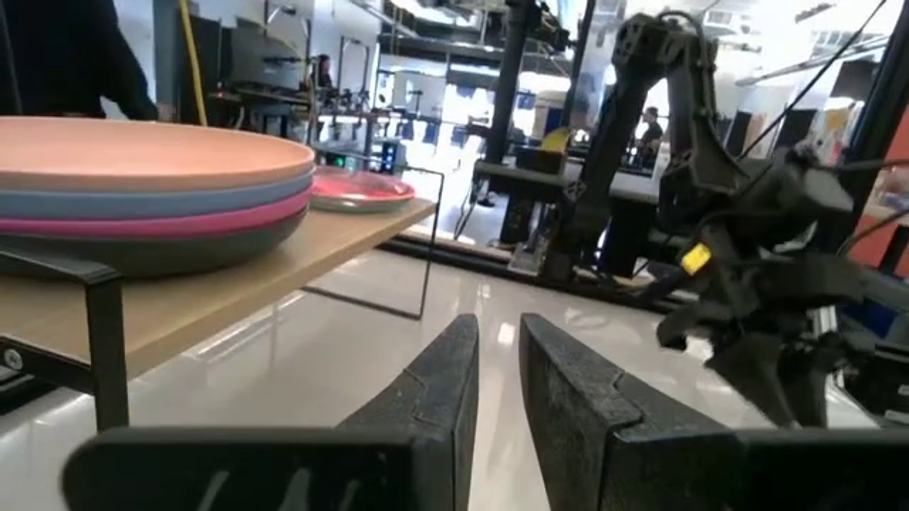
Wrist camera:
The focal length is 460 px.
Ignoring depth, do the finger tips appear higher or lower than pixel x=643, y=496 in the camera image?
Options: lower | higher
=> higher
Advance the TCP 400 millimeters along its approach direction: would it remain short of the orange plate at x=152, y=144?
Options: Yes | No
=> No
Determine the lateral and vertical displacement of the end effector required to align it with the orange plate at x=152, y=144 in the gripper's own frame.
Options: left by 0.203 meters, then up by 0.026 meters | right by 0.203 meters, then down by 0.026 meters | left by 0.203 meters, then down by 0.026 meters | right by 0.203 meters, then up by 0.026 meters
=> left by 0.203 meters, then up by 0.026 meters
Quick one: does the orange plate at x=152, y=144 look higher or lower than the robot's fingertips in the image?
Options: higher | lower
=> higher
